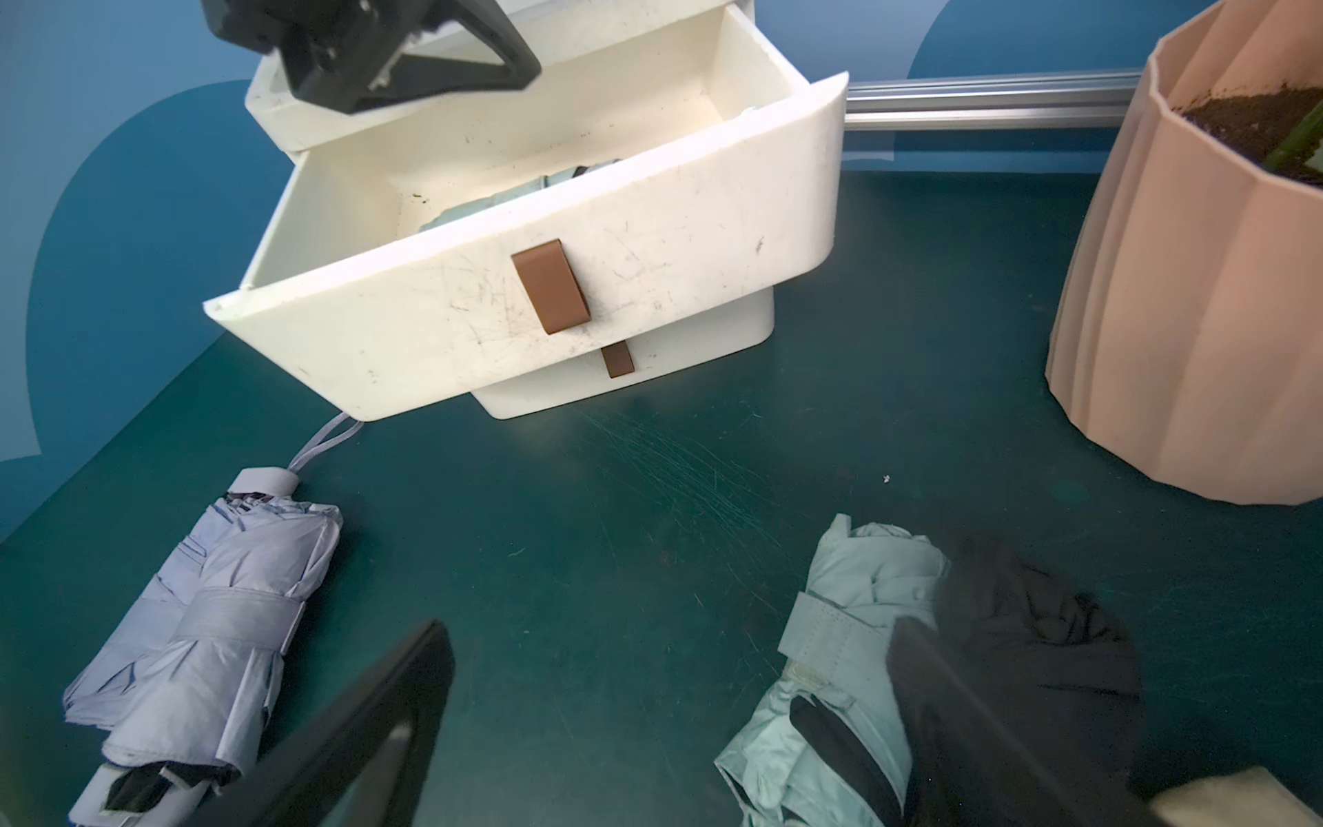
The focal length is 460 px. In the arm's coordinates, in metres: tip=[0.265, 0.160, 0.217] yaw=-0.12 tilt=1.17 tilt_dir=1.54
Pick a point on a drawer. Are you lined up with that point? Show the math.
Drawer: at (393, 314)
Going straight down, the gripper lands at: (736, 749)
Offset right in the picture ≈ -0.122 m
Offset up in the picture ≈ 0.132 m
Picture right, in the arm's axes = (cos(yaw), sin(yaw)) = (cos(-0.12), sin(-0.12)) = (0.993, -0.120)
Picture up, in the arm's axes = (-sin(yaw), cos(yaw)) = (0.120, 0.993)
Move = offset right × picture right + offset up × picture up = -0.122 × (0.993, -0.120) + 0.132 × (0.120, 0.993) = (-0.105, 0.146) m
Goal = tip + move = (0.265, 0.160) + (-0.105, 0.146) = (0.160, 0.306) m
Distance to move = √((-0.105)² + 0.146²) = 0.180 m
Lined up (within 0.02 m)? 0.180 ≥ 0.02, so no
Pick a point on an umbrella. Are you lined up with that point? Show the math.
Umbrella: at (176, 684)
Going straight down, the gripper lands at: (736, 749)
Offset right in the picture ≈ -0.333 m
Offset up in the picture ≈ 0.031 m
Picture right, in the arm's axes = (cos(yaw), sin(yaw)) = (cos(-0.12), sin(-0.12)) = (0.993, -0.120)
Picture up, in the arm's axes = (-sin(yaw), cos(yaw)) = (0.120, 0.993)
Move = offset right × picture right + offset up × picture up = -0.333 × (0.993, -0.120) + 0.031 × (0.120, 0.993) = (-0.327, 0.071) m
Goal = tip + move = (0.265, 0.160) + (-0.327, 0.071) = (-0.062, 0.231) m
Distance to move = √((-0.327)² + 0.071²) = 0.335 m
Lined up (within 0.02 m)? 0.335 ≥ 0.02, so no
